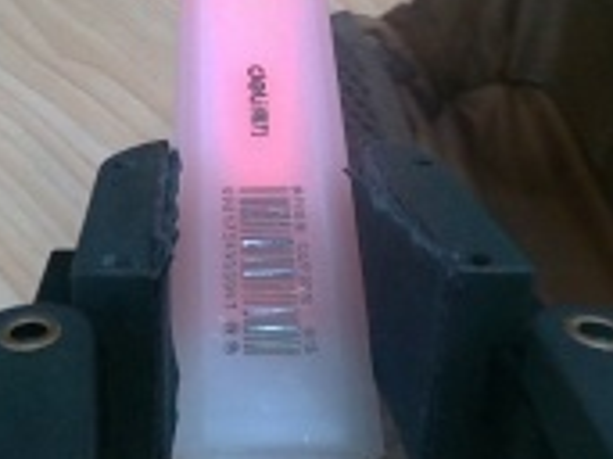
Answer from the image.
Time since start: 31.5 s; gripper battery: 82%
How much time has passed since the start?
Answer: 31.5 seconds have passed since the start.
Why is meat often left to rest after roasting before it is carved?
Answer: Resting helps the meat hold on to its juices when it is cut.
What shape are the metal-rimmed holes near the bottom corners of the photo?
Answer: Round, like rings
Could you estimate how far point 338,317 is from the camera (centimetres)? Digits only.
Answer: 9
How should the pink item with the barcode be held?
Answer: Gently, by its sides
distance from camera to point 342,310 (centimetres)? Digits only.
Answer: 9
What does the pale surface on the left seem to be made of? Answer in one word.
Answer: Wood
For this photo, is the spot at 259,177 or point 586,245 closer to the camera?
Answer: spot at 259,177
